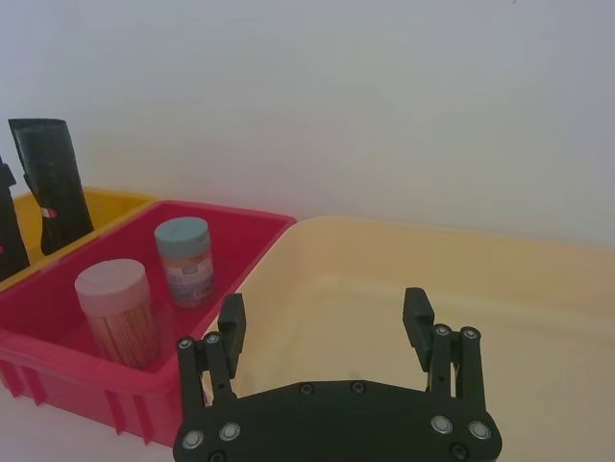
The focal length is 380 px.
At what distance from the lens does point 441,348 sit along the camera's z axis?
143mm

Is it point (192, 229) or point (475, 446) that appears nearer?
point (475, 446)

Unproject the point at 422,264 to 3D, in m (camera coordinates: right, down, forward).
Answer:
(0.117, 0.034, 0.390)

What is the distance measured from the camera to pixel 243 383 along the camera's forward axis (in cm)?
30.5

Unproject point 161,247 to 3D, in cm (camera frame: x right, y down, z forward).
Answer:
(-13.6, 1.6, 34.8)

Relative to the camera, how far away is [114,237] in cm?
38.5

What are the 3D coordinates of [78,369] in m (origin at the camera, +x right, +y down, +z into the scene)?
(-0.140, 0.083, 0.226)

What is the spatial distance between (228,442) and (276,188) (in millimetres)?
369

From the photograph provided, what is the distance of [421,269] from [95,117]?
448 mm

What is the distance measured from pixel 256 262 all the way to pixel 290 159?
15.0cm

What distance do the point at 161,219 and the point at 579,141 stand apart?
43.2 centimetres

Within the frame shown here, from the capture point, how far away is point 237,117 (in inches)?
16.89

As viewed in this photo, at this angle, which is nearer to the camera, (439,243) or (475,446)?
(475,446)

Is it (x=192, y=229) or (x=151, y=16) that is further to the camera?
(x=151, y=16)

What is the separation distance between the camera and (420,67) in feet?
1.101

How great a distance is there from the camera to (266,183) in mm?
455

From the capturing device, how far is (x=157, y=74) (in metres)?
0.435

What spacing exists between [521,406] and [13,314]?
0.401 m

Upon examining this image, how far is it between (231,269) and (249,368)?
5.91 inches

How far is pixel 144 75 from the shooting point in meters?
0.441

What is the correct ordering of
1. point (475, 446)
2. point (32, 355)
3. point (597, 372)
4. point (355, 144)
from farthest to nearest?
point (355, 144)
point (597, 372)
point (32, 355)
point (475, 446)

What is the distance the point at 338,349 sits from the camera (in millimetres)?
339

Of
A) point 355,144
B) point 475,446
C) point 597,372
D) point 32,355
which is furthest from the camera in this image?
point 355,144
